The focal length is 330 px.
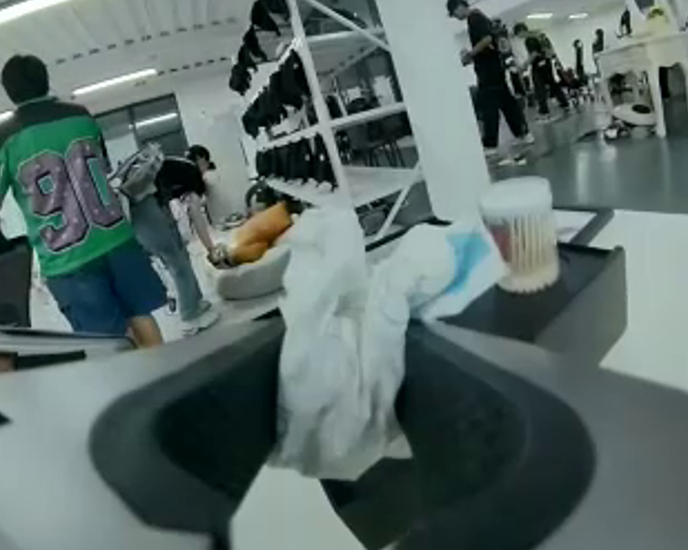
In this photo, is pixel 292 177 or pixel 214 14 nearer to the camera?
pixel 292 177

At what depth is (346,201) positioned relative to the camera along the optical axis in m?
1.583

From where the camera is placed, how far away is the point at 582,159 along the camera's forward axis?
7.384 ft

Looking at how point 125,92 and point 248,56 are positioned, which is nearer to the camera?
point 248,56

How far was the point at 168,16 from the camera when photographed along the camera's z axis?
294.0 cm

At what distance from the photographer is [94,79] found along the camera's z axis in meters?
3.500

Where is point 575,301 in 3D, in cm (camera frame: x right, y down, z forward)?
(14.7, 2.6, 19.9)

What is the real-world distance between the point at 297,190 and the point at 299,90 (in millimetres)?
1002

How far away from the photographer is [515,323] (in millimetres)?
225

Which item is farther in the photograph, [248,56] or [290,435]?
[248,56]

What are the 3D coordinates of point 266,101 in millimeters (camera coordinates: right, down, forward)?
(-527, -1108, 1955)

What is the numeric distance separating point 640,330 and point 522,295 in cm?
12.7

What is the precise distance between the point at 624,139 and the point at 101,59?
20.451 feet

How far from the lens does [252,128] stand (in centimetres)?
278.8

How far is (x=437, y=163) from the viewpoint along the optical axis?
1517 millimetres

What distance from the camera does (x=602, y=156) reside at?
2143mm

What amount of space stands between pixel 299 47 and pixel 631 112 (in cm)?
286.5
